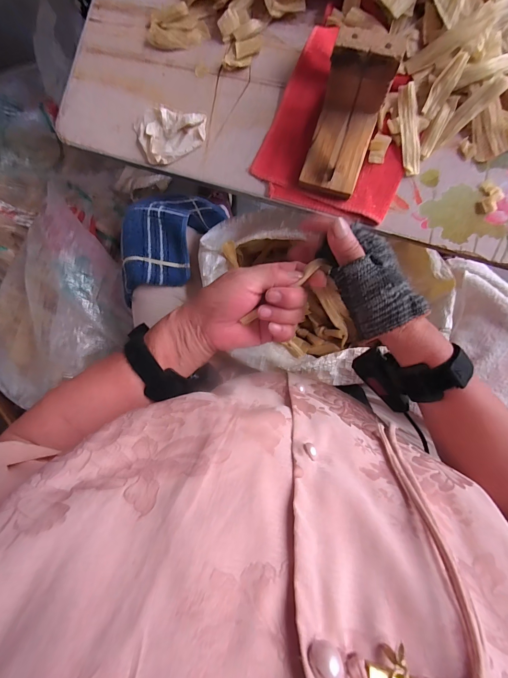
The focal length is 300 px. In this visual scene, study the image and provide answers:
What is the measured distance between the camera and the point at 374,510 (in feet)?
0.553

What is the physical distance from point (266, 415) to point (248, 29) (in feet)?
1.413

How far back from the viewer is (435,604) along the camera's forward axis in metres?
0.135

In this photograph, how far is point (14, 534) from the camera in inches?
4.96

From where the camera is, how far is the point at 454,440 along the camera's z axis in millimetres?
263

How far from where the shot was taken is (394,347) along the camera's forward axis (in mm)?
271

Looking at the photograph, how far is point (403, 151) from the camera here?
12.77 inches

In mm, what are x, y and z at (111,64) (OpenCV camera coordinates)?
(-174, -335, 366)

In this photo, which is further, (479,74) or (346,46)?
(479,74)

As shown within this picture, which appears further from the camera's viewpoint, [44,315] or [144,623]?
[44,315]

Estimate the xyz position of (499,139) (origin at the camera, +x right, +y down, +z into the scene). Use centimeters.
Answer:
(25.5, -20.7, 31.1)

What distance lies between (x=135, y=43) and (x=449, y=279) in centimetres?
48.6

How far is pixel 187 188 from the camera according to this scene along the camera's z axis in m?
0.825

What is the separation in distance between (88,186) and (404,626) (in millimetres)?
677

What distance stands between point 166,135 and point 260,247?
9.08 inches

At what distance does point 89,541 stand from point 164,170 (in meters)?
0.377

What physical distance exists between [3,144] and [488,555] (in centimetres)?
108.8

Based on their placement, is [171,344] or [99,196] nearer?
[171,344]

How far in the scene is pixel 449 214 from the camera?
1.073 feet

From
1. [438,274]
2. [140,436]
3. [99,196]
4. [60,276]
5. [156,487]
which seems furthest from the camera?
[99,196]

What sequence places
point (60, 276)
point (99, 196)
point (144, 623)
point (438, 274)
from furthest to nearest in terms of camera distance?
point (99, 196) → point (60, 276) → point (438, 274) → point (144, 623)

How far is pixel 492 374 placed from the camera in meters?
0.359

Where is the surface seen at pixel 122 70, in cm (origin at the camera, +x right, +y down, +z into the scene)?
(-16.0, -32.6, 36.4)
